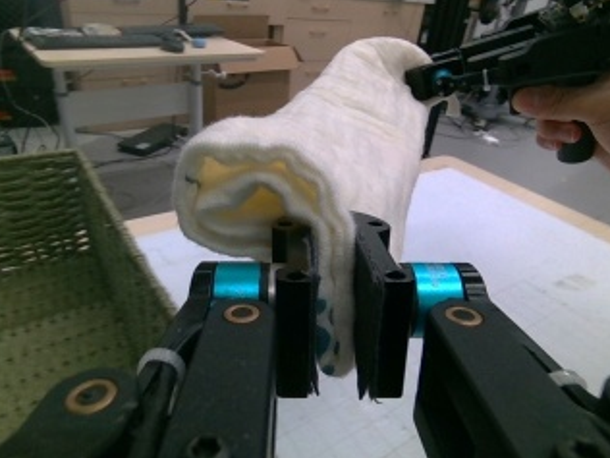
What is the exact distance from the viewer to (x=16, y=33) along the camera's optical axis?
1.413m

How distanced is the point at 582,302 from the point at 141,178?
190.9 centimetres

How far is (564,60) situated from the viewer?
26.7 cm

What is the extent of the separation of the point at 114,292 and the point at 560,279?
0.478 meters

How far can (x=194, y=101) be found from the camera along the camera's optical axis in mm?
1937

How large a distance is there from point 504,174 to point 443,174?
2.053m

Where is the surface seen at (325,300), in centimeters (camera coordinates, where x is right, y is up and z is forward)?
(0.4, -1.6, 9.3)

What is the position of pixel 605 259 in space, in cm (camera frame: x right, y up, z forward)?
(37.9, -3.9, 54.4)

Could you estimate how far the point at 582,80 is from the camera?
0.909 feet

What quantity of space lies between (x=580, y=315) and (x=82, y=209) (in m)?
0.512

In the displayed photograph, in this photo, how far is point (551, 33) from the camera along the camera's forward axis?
270mm

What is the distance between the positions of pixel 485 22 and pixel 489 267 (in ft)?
12.066

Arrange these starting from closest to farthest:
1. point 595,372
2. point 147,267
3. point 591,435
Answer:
point 591,435 → point 147,267 → point 595,372

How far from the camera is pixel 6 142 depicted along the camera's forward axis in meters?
1.399

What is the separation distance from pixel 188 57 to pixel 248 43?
1.238 meters

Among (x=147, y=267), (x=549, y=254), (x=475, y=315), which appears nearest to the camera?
(x=475, y=315)

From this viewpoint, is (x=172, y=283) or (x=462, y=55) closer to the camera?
(x=462, y=55)

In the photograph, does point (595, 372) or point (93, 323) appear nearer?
point (93, 323)

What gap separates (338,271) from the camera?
0.310 feet

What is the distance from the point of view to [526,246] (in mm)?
549

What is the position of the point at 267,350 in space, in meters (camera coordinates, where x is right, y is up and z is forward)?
(-0.006, -0.018, 0.062)

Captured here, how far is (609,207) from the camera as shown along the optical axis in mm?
2272

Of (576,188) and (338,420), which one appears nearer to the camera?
(338,420)
